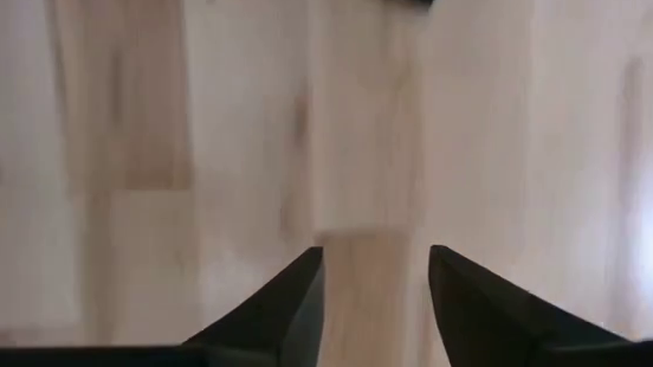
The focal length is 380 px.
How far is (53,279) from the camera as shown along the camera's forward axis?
0.14m

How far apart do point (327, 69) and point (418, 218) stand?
69mm

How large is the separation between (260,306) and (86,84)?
0.11 m

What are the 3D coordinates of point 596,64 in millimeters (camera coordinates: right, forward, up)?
(114, 156, 50)

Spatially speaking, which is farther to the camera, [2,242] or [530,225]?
[530,225]

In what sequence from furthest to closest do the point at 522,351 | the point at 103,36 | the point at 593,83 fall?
the point at 593,83, the point at 103,36, the point at 522,351

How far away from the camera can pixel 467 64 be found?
0.15 metres

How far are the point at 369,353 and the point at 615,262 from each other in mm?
120

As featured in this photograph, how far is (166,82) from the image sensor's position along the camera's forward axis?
0.455 feet

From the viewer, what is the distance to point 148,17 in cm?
13.6

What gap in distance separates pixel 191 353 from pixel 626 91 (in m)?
0.20

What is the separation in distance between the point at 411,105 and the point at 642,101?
0.11 meters

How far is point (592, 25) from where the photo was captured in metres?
0.15

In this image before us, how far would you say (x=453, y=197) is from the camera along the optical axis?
15.6 cm

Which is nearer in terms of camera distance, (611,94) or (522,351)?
(522,351)

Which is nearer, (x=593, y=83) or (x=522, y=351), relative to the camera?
(x=522, y=351)

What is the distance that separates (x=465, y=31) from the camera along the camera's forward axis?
5.84 inches

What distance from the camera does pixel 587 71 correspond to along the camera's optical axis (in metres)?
0.16

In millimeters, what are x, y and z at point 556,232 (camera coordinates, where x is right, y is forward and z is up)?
(101, 163, -22)

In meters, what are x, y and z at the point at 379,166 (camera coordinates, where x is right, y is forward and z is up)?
(0.021, 0.151, 0.007)

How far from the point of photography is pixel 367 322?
0.517 ft

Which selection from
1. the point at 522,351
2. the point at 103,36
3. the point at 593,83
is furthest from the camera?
the point at 593,83
